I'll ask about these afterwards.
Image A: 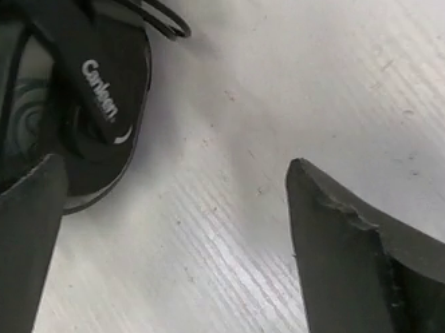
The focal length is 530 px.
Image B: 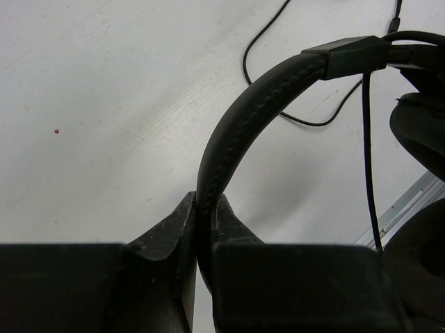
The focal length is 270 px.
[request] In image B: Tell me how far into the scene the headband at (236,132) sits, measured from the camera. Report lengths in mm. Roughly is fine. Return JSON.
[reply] {"estimate_mm": 102}
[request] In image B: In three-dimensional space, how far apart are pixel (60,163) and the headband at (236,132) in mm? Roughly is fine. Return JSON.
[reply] {"estimate_mm": 239}
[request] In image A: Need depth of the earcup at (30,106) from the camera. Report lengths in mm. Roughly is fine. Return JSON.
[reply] {"estimate_mm": 170}
